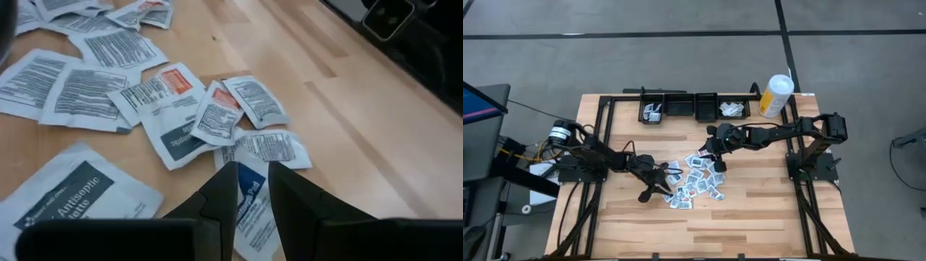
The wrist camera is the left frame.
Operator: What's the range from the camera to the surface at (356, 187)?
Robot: Looks like 0.15 metres.
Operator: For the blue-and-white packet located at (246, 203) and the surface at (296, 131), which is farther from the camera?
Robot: The farther one is the surface at (296, 131).
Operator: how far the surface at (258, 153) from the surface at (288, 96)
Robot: Estimated: 0.07 metres.
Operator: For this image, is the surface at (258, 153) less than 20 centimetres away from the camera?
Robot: Yep.
